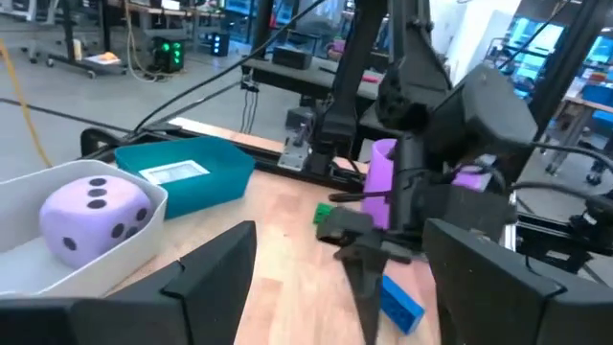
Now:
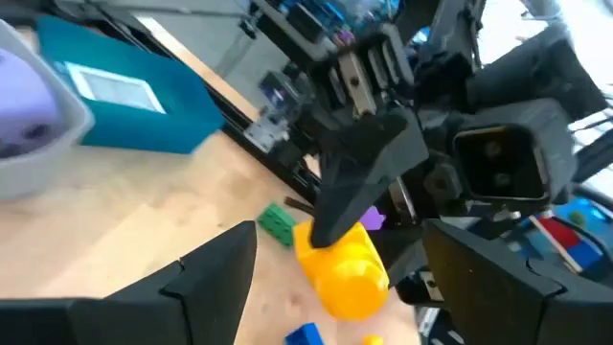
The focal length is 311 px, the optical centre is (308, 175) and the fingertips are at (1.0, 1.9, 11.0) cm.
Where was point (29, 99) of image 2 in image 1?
[130, 195]
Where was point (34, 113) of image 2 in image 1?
[136, 203]
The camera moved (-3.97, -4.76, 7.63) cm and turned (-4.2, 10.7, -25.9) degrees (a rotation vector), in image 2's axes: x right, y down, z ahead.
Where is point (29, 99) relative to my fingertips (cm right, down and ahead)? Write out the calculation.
In image 1: (130, 195)
Lens distortion: small
Corrected for the turn = (130, 195) rotated by (4.2, -10.7, 25.9) degrees = (59, 68)
Disparity in y = 68 - 99 = -31 px
Pixels from centre = 68 - 175 = -107 px
Depth = (focal length × move down - pixels from centre × move ahead) / disparity = (311 × (-4.76) - (-107) × 7.63) / (-31) = (-1480.36 - (-816.41)) / (-31) = -663.95 / (-31) = 21.4 cm
Right of the camera ≈ -19.5 cm
Down from the camera ≈ -5.3 cm
Offset = (right, down, depth) - fingertips = (-19.5, -5.3, 21.4) - (1.0, 1.9, 11.0) = (-20.5, -7.2, 10.4) cm
Between the fingers? no
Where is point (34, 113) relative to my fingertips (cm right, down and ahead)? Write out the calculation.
In image 1: (136, 203)
Lens distortion: small
Corrected for the turn = (136, 203) rotated by (4.2, -10.7, 25.9) degrees = (62, 80)
Disparity in y = 80 - 113 = -33 px
Pixels from centre = 80 - 175 = -95 px
Depth = (focal length × move down - pixels from centre × move ahead) / disparity = (311 × (-4.76) - (-95) × 7.63) / (-33) = (-1480.36 - (-724.85)) / (-33) = -755.51 / (-33) = 22.9 cm
Right of the camera ≈ -20.5 cm
Down from the camera ≈ -4.6 cm
Offset = (right, down, depth) - fingertips = (-20.5, -4.6, 22.9) - (1.0, 1.9, 11.0) = (-21.5, -6.5, 11.9) cm
Between the fingers? no
